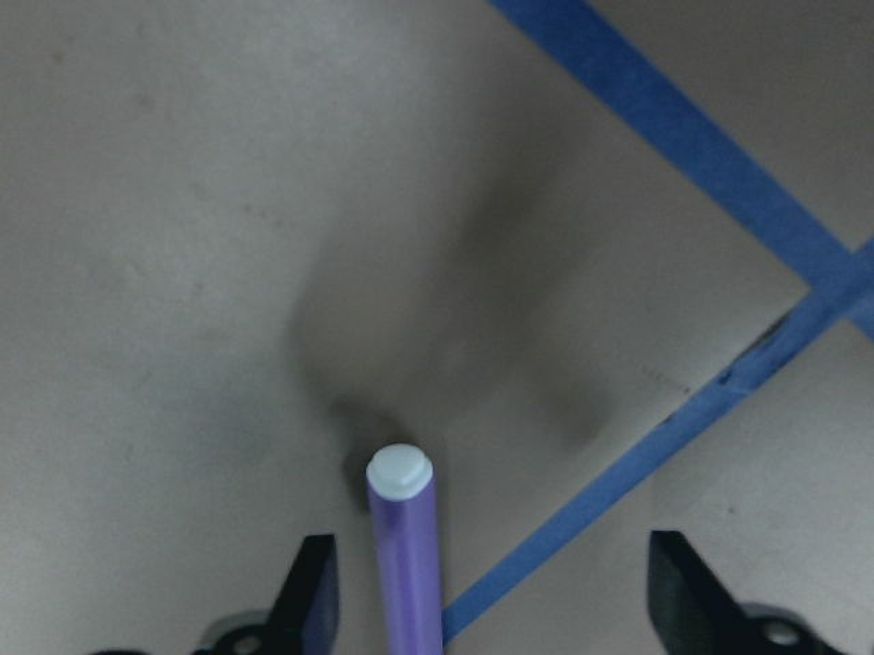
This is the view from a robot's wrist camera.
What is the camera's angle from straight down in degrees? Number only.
30

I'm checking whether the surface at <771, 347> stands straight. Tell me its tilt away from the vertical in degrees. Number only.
90

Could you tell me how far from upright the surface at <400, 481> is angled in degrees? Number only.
39

